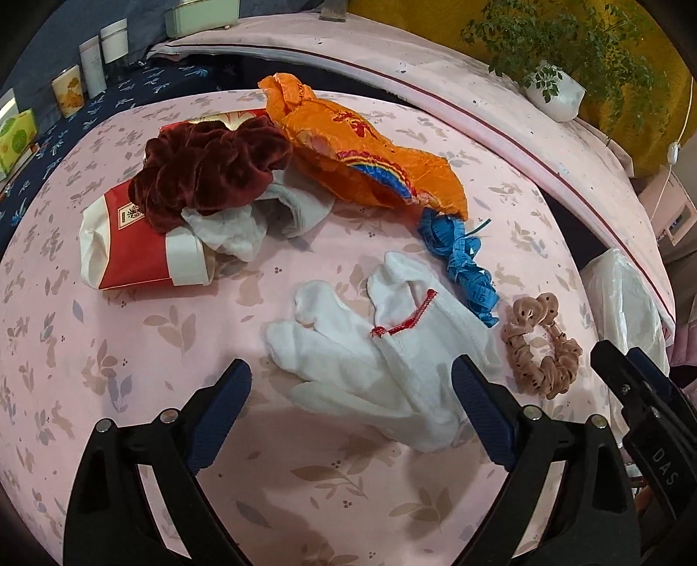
### what is distance between the point at (323, 75) and the blue measuring tape at (462, 266)
Report lengths in m. Return JSON.
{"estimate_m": 0.355}

### What is the true 3D distance from the pink leaf-print table at (131, 348) to the red-and-white carton at (135, 248) in m? Return JSON.
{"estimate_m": 0.055}

### Is the orange wrapper at (370, 153) further away from the camera than the blue measuring tape at (462, 266)? Return JSON.
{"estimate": false}

### What is the depth value of the red-and-white carton at (135, 248) in m? Return JSON.
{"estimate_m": 0.111}

